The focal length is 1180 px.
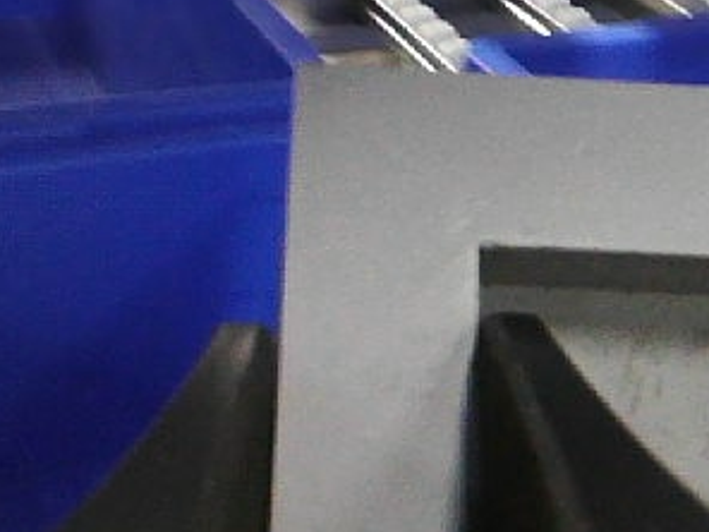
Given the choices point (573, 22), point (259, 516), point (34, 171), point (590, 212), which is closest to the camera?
point (259, 516)

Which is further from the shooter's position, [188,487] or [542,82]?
[542,82]

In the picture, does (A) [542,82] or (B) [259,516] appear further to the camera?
(A) [542,82]

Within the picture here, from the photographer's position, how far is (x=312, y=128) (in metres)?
0.13

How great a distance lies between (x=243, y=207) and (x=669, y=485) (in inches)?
16.04

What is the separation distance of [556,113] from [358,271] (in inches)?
1.16

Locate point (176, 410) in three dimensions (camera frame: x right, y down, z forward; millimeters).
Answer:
(-14, 12, 100)

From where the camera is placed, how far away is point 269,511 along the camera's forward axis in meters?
0.12

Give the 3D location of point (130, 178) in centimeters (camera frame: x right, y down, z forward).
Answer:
(-8.6, -3.4, 45.8)

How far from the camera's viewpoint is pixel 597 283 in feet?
0.45

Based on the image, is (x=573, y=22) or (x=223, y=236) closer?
(x=223, y=236)

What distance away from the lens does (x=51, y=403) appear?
505 millimetres

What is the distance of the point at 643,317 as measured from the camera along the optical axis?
0.14 meters

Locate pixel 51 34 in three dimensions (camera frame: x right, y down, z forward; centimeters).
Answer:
(-22.9, -17.4, 88.9)

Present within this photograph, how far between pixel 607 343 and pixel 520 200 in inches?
0.76

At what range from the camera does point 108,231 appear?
1.537ft

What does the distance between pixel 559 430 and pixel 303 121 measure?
0.05 m

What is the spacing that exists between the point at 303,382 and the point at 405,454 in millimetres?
12

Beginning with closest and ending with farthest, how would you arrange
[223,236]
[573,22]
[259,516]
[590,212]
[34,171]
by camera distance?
[259,516], [590,212], [34,171], [223,236], [573,22]

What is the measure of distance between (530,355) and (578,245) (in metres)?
0.02

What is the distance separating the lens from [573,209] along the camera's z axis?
13.0 centimetres

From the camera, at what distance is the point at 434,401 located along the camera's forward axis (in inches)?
4.80

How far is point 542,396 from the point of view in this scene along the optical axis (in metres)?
0.10
